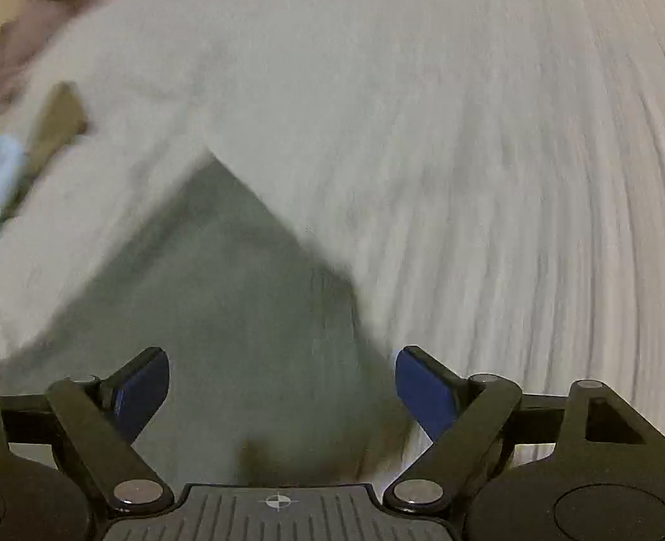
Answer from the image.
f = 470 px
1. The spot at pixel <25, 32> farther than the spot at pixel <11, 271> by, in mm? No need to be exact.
410 mm
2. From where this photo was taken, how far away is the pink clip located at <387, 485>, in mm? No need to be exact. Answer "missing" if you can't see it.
missing
